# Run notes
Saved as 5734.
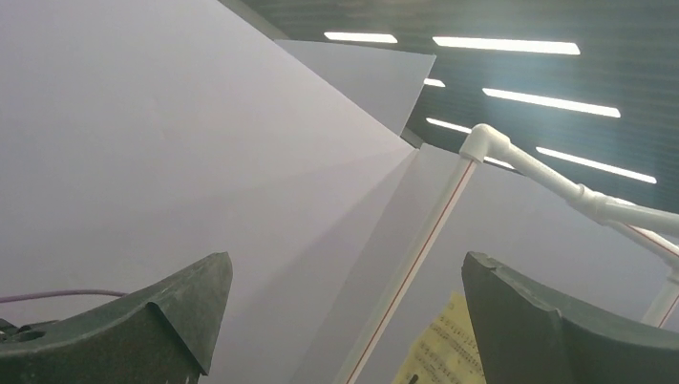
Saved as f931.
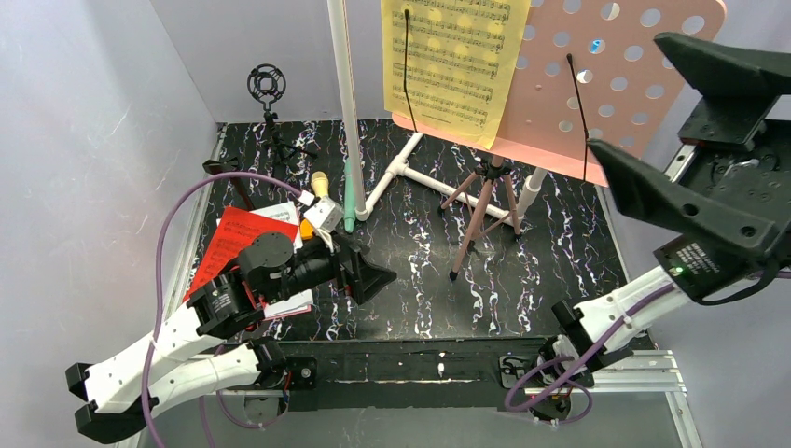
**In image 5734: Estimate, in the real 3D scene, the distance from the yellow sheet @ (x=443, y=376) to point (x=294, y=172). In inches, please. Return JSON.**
{"estimate_in": 26.2}

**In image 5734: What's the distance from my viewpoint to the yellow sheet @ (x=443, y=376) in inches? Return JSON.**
{"estimate_in": 16.7}

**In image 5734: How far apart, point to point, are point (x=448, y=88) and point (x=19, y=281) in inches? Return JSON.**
{"estimate_in": 131.0}

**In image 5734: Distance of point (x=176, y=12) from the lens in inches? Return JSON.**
{"estimate_in": 30.8}

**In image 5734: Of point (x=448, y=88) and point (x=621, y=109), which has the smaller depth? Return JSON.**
{"estimate": "point (x=621, y=109)"}

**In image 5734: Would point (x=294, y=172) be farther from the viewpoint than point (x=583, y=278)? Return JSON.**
{"estimate": true}

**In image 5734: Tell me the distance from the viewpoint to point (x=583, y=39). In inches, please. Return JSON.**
{"estimate_in": 83.7}

